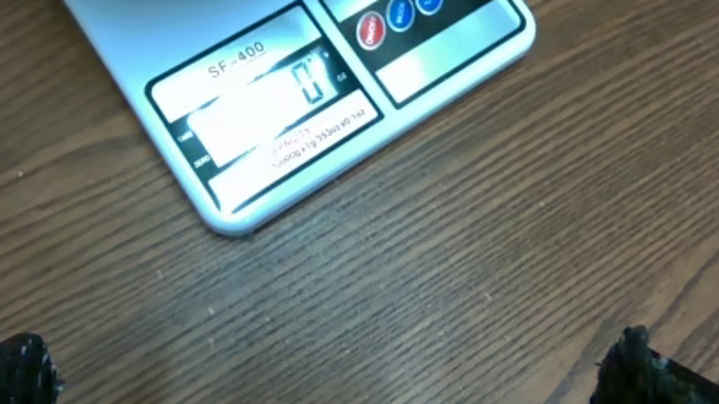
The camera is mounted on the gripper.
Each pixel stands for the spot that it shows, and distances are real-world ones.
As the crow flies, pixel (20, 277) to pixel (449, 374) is 15.1 cm.
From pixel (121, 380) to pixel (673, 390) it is 16.6 cm.
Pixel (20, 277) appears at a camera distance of 19.4 cm.
